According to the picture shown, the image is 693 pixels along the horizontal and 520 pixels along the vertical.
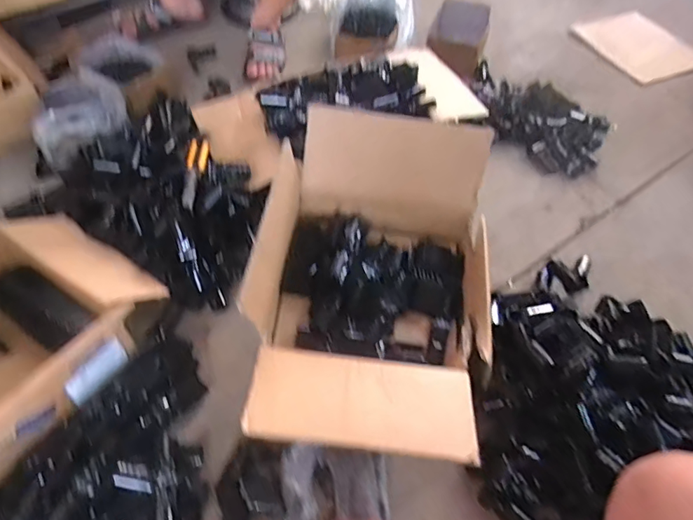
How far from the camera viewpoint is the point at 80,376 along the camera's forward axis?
72.2 centimetres

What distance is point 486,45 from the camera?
4.829ft

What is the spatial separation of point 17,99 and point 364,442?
110.3 cm

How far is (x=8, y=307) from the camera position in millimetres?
858

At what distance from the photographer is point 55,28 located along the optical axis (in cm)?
148.6

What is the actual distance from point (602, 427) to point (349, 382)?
353 millimetres

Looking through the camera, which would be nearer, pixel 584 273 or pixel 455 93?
pixel 584 273

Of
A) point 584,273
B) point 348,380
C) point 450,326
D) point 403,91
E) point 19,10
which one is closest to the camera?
point 348,380

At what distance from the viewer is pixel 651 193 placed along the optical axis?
1.121m

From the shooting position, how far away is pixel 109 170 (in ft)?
3.138

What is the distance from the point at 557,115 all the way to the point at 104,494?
1.261 meters

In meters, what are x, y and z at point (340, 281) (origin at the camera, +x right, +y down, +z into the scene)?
(-0.010, 0.035, 0.827)

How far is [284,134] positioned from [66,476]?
0.679m

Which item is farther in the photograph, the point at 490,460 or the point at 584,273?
the point at 584,273

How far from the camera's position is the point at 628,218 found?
111.0cm

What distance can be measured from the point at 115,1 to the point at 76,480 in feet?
4.593

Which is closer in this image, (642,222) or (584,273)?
(584,273)

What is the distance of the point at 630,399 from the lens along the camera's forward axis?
73.7 cm

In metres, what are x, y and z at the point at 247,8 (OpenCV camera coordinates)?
(-0.308, -0.781, 1.557)

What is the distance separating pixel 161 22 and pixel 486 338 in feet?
4.486

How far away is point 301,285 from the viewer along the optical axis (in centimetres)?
86.1

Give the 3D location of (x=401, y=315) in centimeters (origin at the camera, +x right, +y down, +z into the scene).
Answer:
(9.1, 9.2, 85.3)

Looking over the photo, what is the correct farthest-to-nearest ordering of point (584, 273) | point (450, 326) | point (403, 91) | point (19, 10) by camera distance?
point (19, 10)
point (403, 91)
point (584, 273)
point (450, 326)
